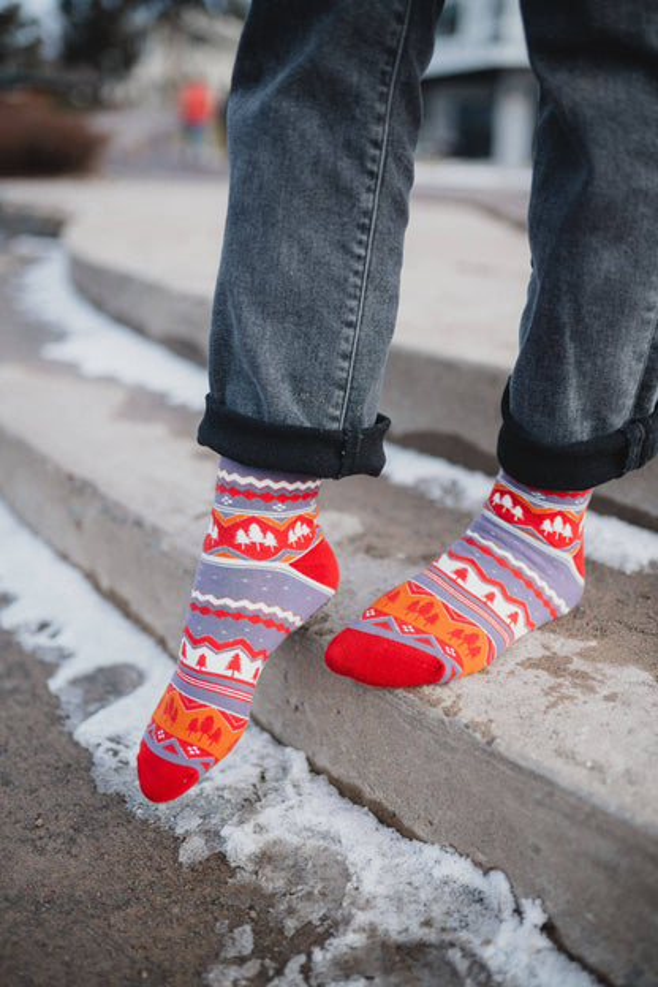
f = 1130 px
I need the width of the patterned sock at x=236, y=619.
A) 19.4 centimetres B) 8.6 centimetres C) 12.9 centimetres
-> B
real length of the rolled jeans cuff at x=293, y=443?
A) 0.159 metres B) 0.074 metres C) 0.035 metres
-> A
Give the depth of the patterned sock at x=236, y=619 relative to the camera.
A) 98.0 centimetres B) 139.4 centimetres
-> A
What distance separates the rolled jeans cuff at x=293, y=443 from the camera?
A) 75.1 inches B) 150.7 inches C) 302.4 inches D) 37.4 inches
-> D
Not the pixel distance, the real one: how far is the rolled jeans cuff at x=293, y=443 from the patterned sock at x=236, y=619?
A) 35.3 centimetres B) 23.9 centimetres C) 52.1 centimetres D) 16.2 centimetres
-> D
